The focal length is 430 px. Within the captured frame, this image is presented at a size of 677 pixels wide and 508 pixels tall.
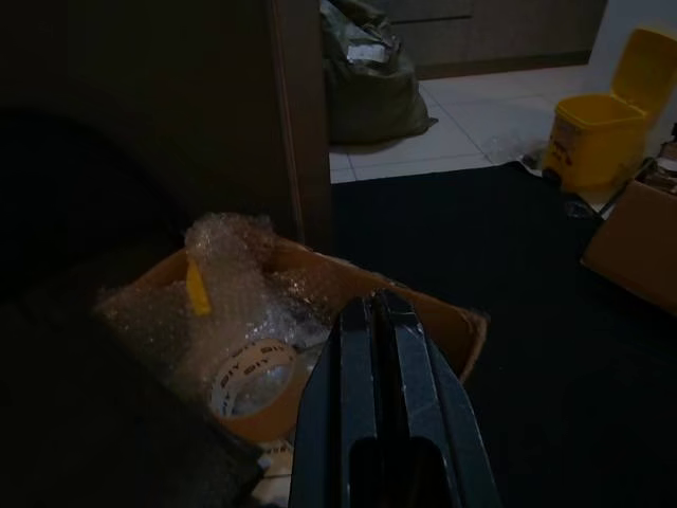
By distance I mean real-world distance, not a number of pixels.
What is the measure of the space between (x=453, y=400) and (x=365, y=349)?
0.018 m

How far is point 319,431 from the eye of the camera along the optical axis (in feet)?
0.232

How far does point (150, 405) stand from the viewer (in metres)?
0.339

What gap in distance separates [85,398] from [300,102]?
40.7 cm

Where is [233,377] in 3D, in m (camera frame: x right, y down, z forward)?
(-0.092, 0.106, 0.368)

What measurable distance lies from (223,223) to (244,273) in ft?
0.190

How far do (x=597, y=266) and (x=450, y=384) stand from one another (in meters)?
1.216

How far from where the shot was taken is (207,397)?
354mm

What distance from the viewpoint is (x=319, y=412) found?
0.074 m

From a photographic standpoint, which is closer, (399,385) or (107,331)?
(399,385)

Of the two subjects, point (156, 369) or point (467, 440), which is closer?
point (467, 440)

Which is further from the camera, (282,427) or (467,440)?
(282,427)

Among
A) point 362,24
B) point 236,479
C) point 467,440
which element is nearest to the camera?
point 467,440

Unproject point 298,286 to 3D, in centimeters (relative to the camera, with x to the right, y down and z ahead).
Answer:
(-4.6, 3.7, 46.4)

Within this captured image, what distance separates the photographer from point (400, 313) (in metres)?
0.089

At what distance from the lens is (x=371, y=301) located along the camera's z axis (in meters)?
0.098

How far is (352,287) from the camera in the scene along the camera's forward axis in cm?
46.1

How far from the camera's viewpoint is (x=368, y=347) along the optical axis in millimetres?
82

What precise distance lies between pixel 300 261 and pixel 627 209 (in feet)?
3.059

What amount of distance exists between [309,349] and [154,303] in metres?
0.165

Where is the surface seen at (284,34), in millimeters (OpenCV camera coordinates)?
(-69, -259, 519)

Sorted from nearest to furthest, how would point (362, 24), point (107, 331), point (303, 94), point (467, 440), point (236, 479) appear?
point (467, 440) < point (236, 479) < point (107, 331) < point (303, 94) < point (362, 24)

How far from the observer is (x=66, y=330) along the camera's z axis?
1.254 feet
